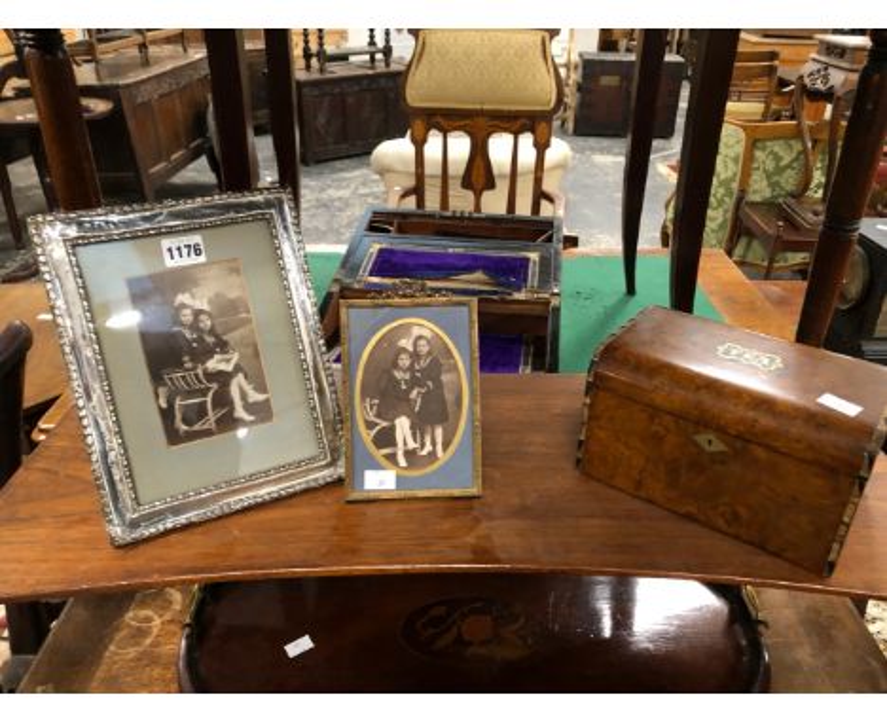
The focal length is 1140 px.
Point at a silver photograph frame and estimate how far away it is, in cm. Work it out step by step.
Pixel: (97, 364)
Edge pixels: (139, 205), (234, 508)
Apparent size = √((234 - 139)² + (508 - 205)²) = 318 px
Actual size ≈ 29.0 cm
Depth = focal length × actual size / apparent size = 1140 × 29.0 / 318 = 104.0 cm
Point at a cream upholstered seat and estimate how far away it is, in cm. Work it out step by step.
Pixel: (459, 198)
Edge pixels: (370, 165), (561, 177)
Apparent size = √((561 - 370)² + (177 - 165)²) = 191 px
Actual size ≈ 45.7 cm
Depth = focal length × actual size / apparent size = 1140 × 45.7 / 191 = 272.8 cm
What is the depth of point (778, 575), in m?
1.022
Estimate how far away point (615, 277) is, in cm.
191.8
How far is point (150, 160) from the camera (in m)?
3.721
